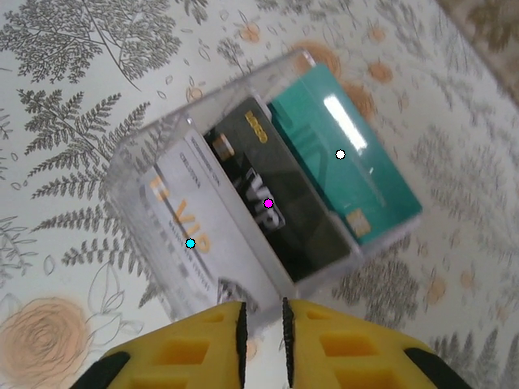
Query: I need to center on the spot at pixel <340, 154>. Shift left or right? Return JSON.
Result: {"value": "right"}
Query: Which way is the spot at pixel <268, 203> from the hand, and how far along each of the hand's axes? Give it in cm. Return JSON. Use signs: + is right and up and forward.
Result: {"right_cm": 0.2, "up_cm": 0.5, "forward_cm": 6.4}
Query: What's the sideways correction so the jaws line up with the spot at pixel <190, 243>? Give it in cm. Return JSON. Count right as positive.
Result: {"right_cm": -3.5}
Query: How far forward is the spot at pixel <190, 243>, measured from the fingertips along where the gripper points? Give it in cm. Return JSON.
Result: {"value_cm": 5.8}
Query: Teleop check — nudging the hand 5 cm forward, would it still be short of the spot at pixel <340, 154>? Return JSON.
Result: {"value": true}
